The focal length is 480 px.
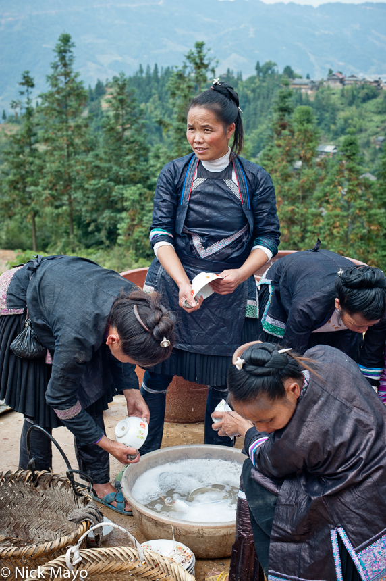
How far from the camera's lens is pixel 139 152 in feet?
61.6

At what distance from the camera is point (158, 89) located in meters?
43.6

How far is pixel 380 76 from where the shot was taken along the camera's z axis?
4831cm

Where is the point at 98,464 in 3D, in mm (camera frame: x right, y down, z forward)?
(-459, 842, 2324)

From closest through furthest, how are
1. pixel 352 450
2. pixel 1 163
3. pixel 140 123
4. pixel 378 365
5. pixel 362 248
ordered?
pixel 352 450, pixel 378 365, pixel 362 248, pixel 140 123, pixel 1 163

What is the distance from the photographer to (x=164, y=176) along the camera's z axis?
2334mm

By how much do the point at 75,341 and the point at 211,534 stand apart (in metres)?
0.91

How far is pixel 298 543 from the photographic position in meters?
1.41

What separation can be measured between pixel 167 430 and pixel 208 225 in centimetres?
151

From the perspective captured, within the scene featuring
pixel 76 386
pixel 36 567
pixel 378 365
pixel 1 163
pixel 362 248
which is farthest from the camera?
pixel 1 163

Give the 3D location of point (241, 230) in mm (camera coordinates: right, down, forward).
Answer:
(239, -295, 2344)

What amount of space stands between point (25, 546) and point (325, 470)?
102 centimetres

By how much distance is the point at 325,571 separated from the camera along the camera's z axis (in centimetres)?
138

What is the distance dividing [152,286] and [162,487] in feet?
3.13

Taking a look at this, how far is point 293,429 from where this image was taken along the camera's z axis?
1368 millimetres

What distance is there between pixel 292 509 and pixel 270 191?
1.48 m

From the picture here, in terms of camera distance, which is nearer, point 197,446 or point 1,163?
point 197,446

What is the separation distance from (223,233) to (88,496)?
1.29 m

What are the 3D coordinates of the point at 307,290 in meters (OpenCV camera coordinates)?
(0.54, 0.00, 2.25)

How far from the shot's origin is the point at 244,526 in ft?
5.49

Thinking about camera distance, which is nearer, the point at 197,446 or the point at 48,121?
the point at 197,446

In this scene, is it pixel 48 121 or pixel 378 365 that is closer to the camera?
pixel 378 365

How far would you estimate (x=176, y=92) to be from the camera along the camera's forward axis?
15375mm
